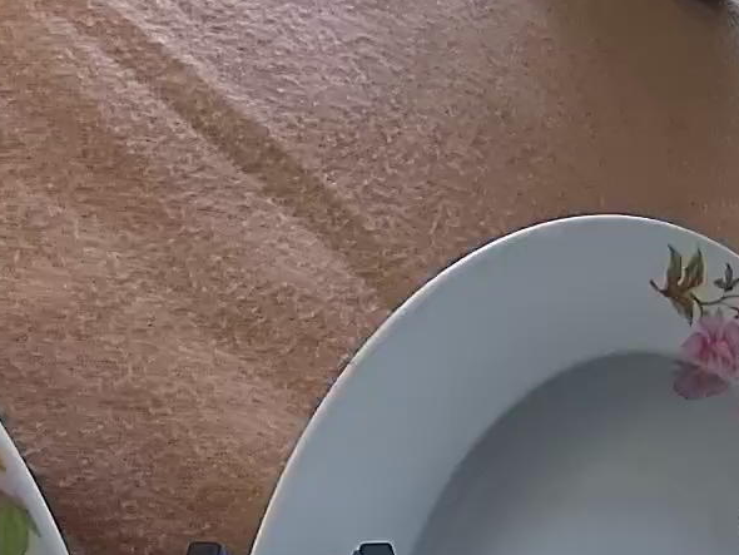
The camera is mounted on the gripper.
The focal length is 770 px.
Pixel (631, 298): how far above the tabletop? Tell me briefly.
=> It's 0.9 in up.
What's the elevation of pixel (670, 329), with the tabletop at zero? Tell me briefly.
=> Its height is 0.9 in.
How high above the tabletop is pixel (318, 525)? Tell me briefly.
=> Its height is 1.0 in.
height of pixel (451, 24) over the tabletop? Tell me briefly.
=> It's 0.0 in up.
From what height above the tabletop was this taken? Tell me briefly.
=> It's 5.7 in up.
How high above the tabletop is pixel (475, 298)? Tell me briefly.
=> Its height is 1.0 in.
